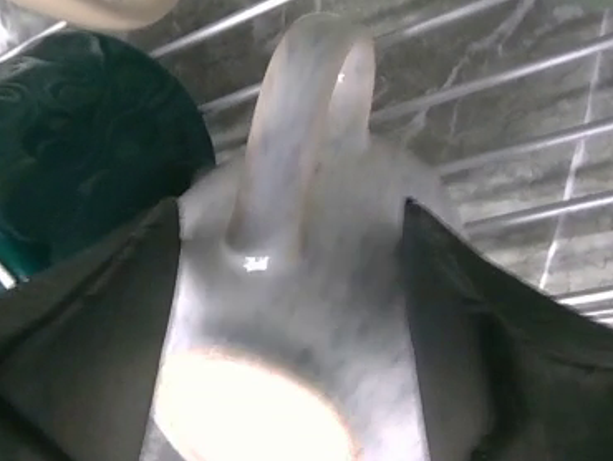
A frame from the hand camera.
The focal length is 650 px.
**Question:** Camera's view: is leftward or rightward the way to push the glossy dark teal ceramic mug so it ends up touching the handle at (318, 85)?
**Answer:** rightward

**Question:** Suppose the handle gets packed so it sits right over the glossy dark teal ceramic mug. In the photo, does the handle move left or right?
**Answer:** left

